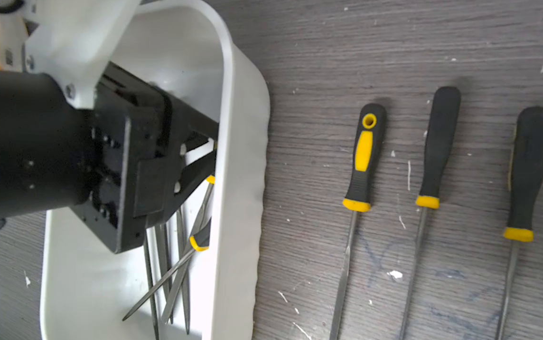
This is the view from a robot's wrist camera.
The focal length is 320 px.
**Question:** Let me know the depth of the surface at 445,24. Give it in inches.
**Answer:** 7.2 inches

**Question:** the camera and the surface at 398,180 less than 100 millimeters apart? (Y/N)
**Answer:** N

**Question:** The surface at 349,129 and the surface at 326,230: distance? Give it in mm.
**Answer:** 64 millimeters

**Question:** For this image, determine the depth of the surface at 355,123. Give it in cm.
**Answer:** 20.6 centimeters

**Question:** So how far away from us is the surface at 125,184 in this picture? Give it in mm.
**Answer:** 145 millimeters

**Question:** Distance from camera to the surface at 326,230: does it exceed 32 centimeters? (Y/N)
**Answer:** N

